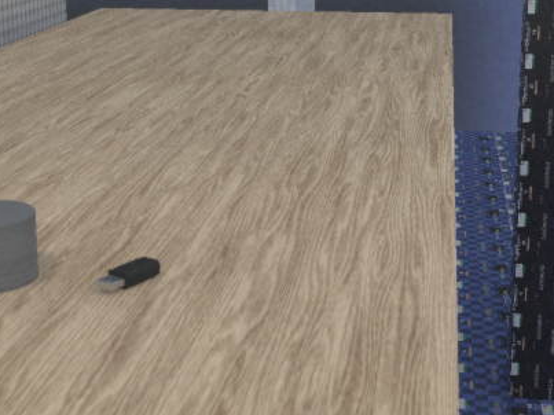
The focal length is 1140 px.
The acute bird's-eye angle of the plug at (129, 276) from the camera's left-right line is 56°.
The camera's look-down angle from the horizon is 17°.
